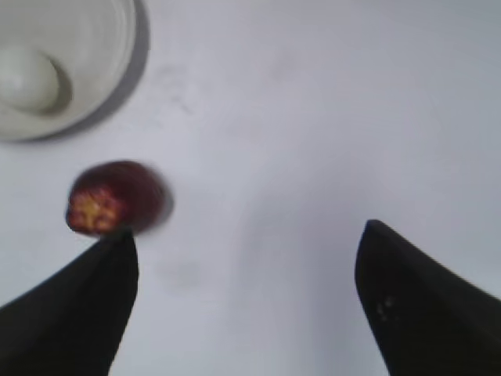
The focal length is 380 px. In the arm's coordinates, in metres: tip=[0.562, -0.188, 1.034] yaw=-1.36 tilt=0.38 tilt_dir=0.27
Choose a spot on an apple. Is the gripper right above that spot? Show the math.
Apple: at (112, 197)
Going straight down, the gripper lands at: (249, 187)
Offset right in the image ≈ -0.102 m
Offset up in the image ≈ 0.000 m
Image right, in the arm's axes = (cos(yaw), sin(yaw)) = (cos(-1.36), sin(-1.36)) = (0.209, -0.978)
Image up, in the arm's axes = (-sin(yaw), cos(yaw)) = (0.978, 0.209)
Move = offset right × image right + offset up × image up = -0.102 × (0.209, -0.978) + 0.000 × (0.978, 0.209) = (-0.021, 0.100) m
New position = tip + move = (0.562, -0.188) + (-0.021, 0.100) = (0.541, -0.088) m
Length of the move = √((-0.021)² + 0.100²) = 0.102 m
Lined up (within 0.02 m)? 0.102 ≥ 0.02, so no
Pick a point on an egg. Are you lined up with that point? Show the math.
Egg: at (30, 80)
Going straight down, the gripper lands at: (249, 187)
Offset right in the image ≈ -0.187 m
Offset up in the image ≈ 0.095 m
Image right, in the arm's axes = (cos(yaw), sin(yaw)) = (cos(-1.36), sin(-1.36)) = (0.209, -0.978)
Image up, in the arm's axes = (-sin(yaw), cos(yaw)) = (0.978, 0.209)
Move = offset right × image right + offset up × image up = -0.187 × (0.209, -0.978) + 0.095 × (0.978, 0.209) = (0.054, 0.203) m
New position = tip + move = (0.562, -0.188) + (0.054, 0.203) = (0.616, 0.015) m
Length of the move = √(0.054² + 0.203²) = 0.210 m
Lined up (within 0.02 m)? 0.210 ≥ 0.02, so no
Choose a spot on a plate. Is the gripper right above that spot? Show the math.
Plate: at (117, 70)
Going straight down, the gripper lands at: (249, 187)
Offset right in the image ≈ -0.115 m
Offset up in the image ≈ 0.105 m
Image right, in the arm's axes = (cos(yaw), sin(yaw)) = (cos(-1.36), sin(-1.36)) = (0.209, -0.978)
Image up, in the arm's axes = (-sin(yaw), cos(yaw)) = (0.978, 0.209)
Move = offset right × image right + offset up × image up = -0.115 × (0.209, -0.978) + 0.105 × (0.978, 0.209) = (0.079, 0.134) m
New position = tip + move = (0.562, -0.188) + (0.079, 0.134) = (0.641, -0.054) m
Length of the move = √(0.079² + 0.134²) = 0.156 m
Lined up (within 0.02 m)? 0.156 ≥ 0.02, so no
